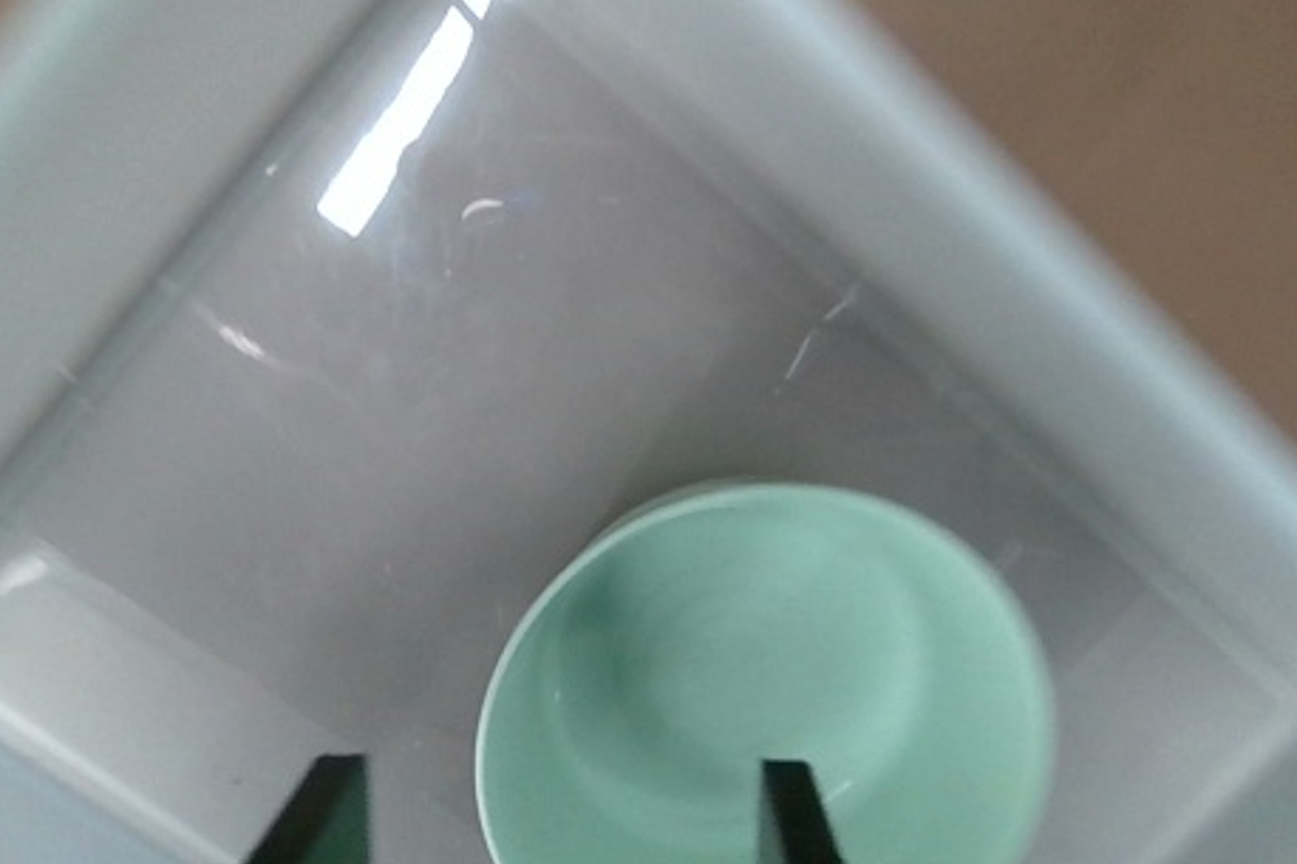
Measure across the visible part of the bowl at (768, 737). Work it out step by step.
Physical size ≈ 12.4 cm
Edge pixels: (491, 849), (1028, 621)
Size in the image = √((1028 − 491)² + (849 − 621)²) = 583 px
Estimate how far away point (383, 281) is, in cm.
24.4
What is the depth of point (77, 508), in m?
0.250
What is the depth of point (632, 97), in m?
0.239
